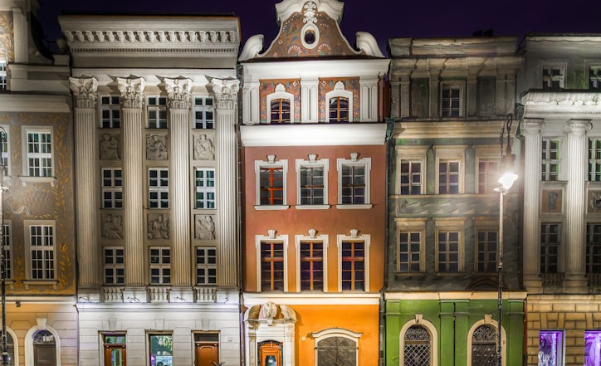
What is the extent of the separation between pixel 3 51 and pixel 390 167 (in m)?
20.3

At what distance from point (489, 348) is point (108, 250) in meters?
19.9

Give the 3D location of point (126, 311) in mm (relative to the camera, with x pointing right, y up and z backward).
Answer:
(-8714, -6477, -21291)

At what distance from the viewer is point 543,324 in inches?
786

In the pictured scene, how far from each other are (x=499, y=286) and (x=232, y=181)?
1341 centimetres

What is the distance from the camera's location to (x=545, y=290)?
20.0 meters

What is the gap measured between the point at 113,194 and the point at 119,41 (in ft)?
25.4

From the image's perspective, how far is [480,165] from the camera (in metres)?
20.3

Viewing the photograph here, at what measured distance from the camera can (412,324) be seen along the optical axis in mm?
20348

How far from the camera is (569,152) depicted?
19.9 metres

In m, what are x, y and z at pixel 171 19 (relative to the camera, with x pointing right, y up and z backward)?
(-6.33, 8.06, -20.78)

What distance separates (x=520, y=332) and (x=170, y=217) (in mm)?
18381

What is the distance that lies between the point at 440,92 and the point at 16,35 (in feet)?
70.5

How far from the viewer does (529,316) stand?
20.0m

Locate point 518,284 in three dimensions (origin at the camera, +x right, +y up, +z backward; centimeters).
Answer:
(1089, -506, -2011)

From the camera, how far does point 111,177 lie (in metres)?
21.6

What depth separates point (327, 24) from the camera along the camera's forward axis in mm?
20754

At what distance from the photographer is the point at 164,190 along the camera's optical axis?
21507mm
